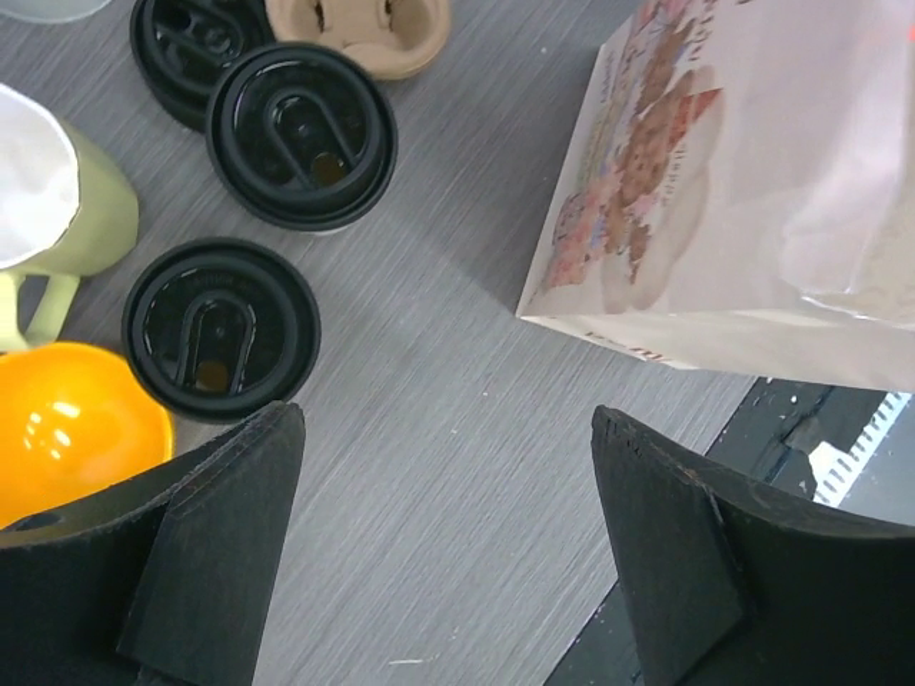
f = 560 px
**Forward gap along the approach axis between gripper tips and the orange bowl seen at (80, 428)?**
0.094 m

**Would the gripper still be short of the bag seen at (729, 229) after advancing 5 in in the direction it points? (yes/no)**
No

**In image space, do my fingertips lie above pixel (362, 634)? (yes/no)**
Yes

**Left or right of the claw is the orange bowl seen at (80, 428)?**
Left

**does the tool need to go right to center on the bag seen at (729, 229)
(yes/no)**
Yes

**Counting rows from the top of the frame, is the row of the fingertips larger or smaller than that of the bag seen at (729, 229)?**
Larger

